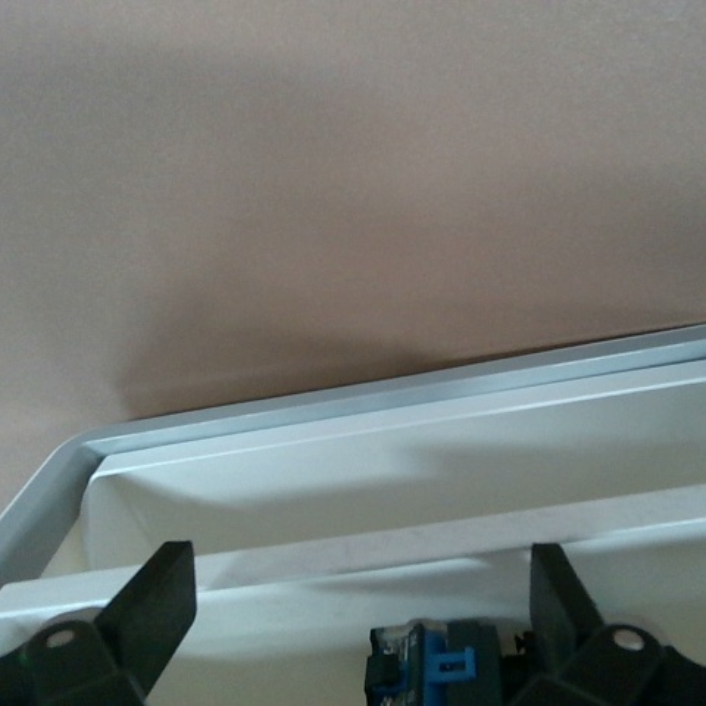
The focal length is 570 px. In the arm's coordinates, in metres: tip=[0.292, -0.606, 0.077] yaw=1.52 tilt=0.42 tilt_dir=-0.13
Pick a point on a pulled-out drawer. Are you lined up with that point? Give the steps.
Pulled-out drawer: pixel (422, 486)
Where the gripper would land: (363, 574)
Error right in the image ≈ 0.018 m
Error up in the image ≈ -0.019 m (measured in the arm's xy plane; from this camera angle, the point appears above the landing spot)
Image right, in the arm's axes = (cos(yaw), sin(yaw)) = (cos(1.52), sin(1.52)) = (0.051, 0.999)
Image up, in the arm's axes = (-sin(yaw), cos(yaw)) = (-0.999, 0.051)
Move = error right × image right + error up × image up = 0.018 × (0.051, 0.999) + (-0.019) × (-0.999, 0.051) = (0.020, 0.017) m
Target = tip + move = (0.292, -0.606) + (0.020, 0.017) = (0.312, -0.589) m
Distance to move = √(0.020² + 0.017²) = 0.026 m
Lined up (within 0.02 m)? 0.026 ≥ 0.02, so no
